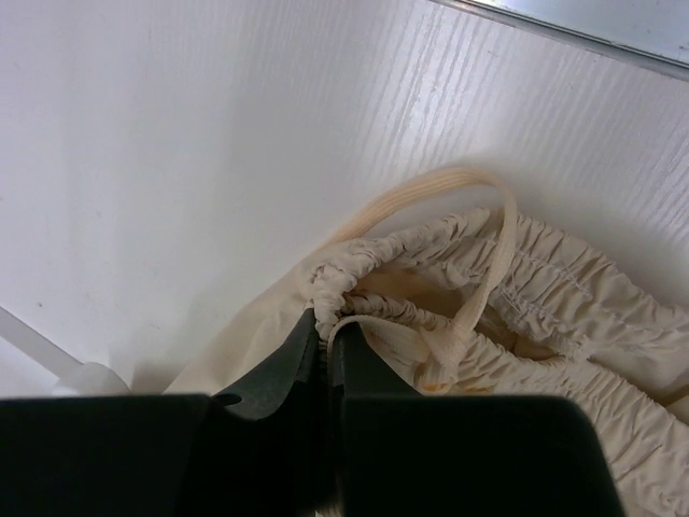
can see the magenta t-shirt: no
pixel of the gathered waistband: (x=325, y=321)
